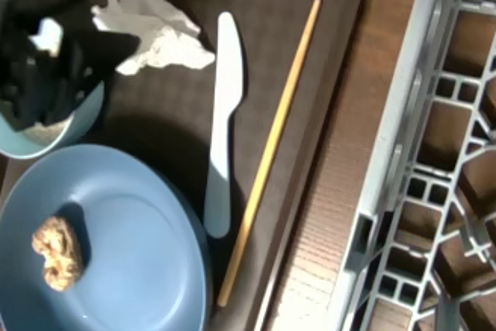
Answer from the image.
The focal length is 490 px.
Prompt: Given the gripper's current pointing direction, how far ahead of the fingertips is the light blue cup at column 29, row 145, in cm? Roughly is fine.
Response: 30 cm.

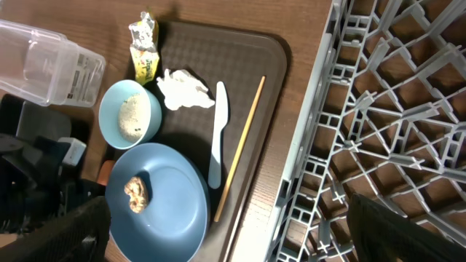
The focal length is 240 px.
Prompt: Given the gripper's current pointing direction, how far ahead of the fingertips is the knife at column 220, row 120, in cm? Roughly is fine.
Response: 28 cm.

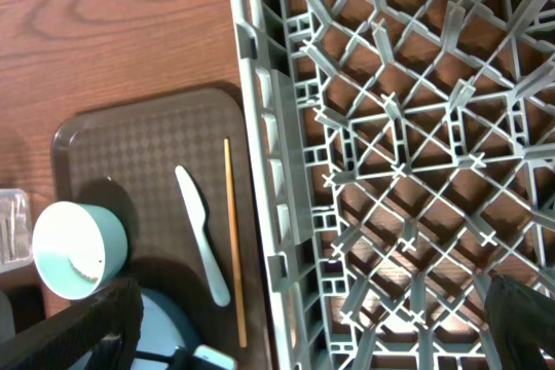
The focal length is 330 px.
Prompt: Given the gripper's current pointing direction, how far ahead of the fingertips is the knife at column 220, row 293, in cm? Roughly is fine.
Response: 23 cm.

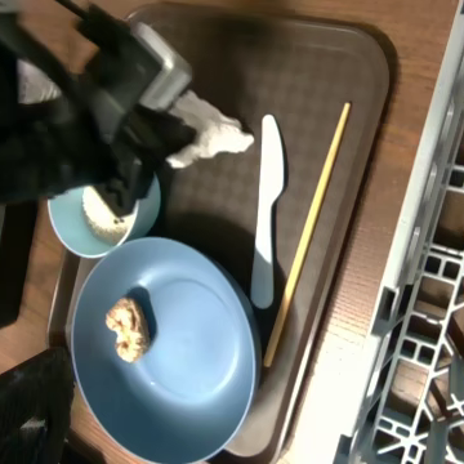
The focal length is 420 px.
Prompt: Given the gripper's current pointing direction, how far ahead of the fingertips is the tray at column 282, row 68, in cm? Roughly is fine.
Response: 33 cm.

